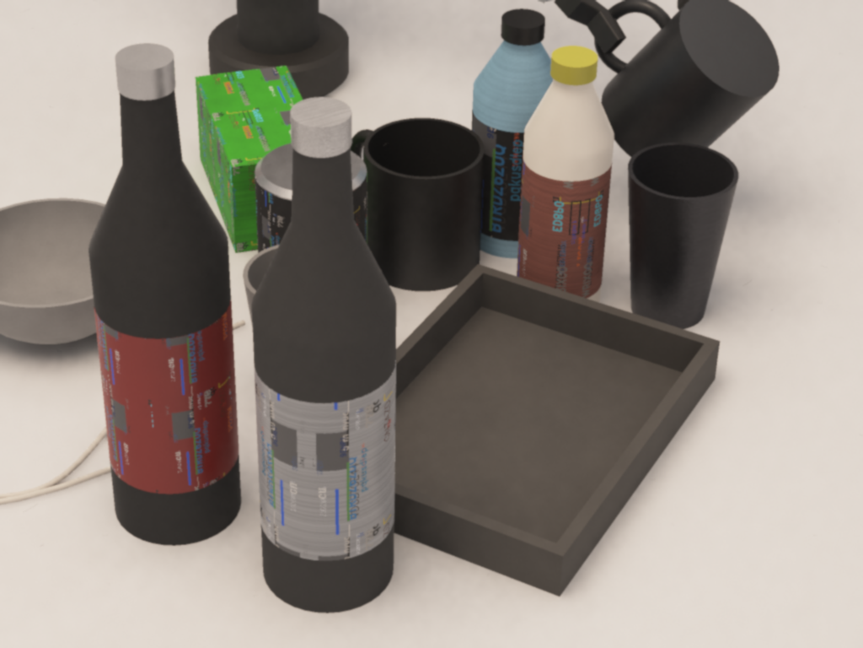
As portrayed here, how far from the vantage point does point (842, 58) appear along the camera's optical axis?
5.382ft

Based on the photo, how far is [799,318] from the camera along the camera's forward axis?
1.325 metres

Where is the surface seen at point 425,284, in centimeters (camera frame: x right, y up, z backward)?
(-0.4, 2.7, -133.9)

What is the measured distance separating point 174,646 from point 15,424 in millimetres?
228

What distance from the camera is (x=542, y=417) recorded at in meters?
1.225

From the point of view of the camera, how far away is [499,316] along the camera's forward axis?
1315 millimetres

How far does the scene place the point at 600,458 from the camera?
1193mm

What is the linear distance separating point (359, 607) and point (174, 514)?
122 mm

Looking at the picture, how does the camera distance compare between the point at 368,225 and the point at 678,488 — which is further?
the point at 368,225

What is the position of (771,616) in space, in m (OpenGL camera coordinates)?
(0.193, -0.166, -1.086)

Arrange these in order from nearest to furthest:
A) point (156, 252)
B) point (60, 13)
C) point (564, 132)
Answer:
point (156, 252) → point (564, 132) → point (60, 13)

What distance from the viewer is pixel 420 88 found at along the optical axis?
1.583 meters

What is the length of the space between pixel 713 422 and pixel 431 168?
29.2 centimetres

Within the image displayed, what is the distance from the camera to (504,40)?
1310 millimetres

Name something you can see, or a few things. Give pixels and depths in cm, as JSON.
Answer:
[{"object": "cup", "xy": [677, 229], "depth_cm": 125.3}]

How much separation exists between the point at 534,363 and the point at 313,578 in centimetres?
27.1

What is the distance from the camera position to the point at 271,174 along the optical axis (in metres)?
1.256

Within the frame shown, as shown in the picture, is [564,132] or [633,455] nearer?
[633,455]
